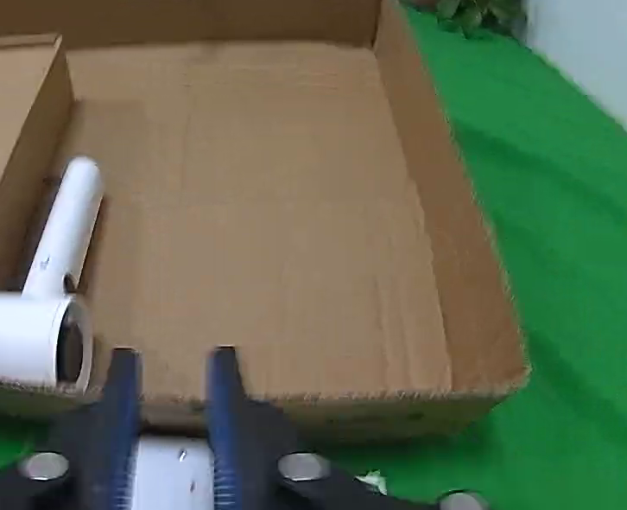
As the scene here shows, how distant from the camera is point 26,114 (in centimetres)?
28.2

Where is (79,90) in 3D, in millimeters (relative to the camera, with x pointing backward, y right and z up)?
(-377, -183, 132)

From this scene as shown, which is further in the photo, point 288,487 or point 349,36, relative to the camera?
point 349,36

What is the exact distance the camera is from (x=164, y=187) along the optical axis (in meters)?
0.325

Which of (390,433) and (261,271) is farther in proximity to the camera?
(261,271)

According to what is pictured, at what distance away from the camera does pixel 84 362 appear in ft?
0.796

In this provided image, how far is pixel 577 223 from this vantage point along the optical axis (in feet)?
1.482

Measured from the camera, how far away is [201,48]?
422 mm

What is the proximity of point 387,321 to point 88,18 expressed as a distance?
34.8 centimetres

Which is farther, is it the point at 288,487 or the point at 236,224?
the point at 236,224

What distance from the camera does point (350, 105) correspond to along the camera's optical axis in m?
0.393

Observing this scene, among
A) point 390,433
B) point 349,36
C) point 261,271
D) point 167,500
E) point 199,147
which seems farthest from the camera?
point 349,36

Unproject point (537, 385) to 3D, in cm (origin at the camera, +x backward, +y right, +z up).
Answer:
(-30.7, 14.5, -8.0)

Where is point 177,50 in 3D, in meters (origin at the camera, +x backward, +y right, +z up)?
(-0.418, -0.111, 0.175)

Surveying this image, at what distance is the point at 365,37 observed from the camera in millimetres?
437

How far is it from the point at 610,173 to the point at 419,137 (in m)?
0.344

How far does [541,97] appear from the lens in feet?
2.288

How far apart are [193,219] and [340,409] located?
15.7 centimetres

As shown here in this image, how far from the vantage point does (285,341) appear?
0.270 meters

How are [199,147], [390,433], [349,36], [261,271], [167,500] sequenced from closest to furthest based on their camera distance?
[167,500]
[390,433]
[261,271]
[199,147]
[349,36]

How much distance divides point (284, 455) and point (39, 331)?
0.571 feet

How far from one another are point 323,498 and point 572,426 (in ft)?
0.890

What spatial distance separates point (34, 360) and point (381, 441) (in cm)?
16.9
